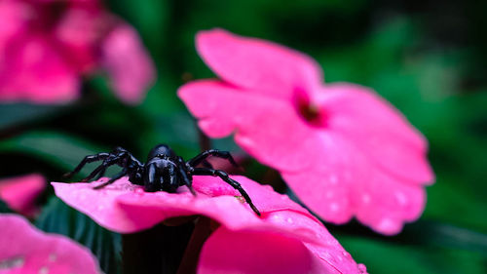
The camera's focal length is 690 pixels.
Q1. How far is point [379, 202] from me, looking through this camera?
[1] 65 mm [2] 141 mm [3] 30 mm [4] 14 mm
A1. 2

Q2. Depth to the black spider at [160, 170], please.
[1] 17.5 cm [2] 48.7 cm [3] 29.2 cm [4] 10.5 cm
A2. 4

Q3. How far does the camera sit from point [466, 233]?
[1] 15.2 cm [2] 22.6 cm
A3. 1

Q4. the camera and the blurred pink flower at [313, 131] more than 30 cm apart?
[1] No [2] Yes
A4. 1

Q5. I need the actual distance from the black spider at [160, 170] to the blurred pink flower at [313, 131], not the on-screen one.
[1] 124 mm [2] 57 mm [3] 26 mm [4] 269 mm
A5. 2

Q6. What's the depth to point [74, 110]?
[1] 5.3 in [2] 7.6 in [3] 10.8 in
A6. 2

